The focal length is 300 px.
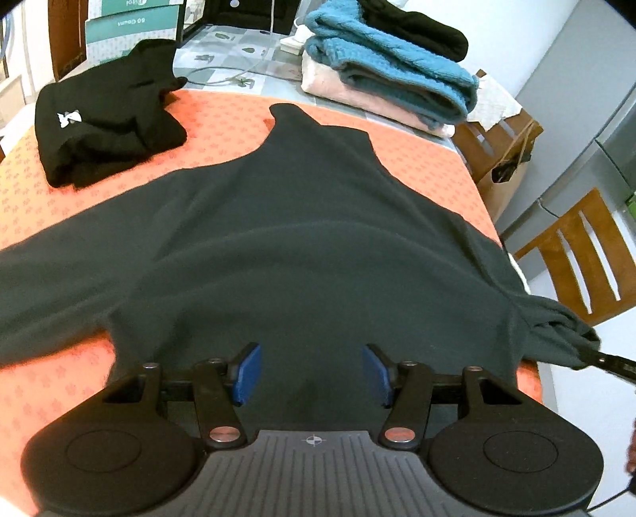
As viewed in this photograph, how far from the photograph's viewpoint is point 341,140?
0.385m

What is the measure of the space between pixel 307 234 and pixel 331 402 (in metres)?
0.159

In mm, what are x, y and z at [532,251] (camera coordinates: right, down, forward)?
(810, -92, 889)

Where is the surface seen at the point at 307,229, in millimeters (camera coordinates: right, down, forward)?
(-7, -46, 296)

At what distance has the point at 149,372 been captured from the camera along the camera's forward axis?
8.5cm

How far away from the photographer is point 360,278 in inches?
11.18

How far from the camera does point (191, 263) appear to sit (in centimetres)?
24.2

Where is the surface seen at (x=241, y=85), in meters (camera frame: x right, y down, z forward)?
(-0.130, -0.339, 0.443)

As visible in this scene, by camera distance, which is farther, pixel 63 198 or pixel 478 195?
pixel 478 195

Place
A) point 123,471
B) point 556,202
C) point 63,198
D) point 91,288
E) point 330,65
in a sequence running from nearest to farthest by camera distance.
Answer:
point 123,471, point 91,288, point 63,198, point 330,65, point 556,202

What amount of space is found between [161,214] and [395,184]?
292 millimetres

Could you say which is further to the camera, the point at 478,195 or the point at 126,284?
the point at 478,195

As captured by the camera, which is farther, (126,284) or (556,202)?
(556,202)

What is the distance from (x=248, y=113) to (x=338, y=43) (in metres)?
0.192

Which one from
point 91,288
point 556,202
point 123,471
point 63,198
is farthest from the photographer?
point 556,202

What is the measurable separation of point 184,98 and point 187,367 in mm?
410

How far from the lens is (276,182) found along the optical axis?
1.052ft

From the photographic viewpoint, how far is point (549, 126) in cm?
82.9

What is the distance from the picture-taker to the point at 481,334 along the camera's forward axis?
29.2cm

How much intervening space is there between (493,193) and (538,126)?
0.299m

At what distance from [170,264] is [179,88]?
11.28 inches

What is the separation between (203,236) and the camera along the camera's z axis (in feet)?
0.851

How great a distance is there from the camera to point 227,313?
9.12 inches
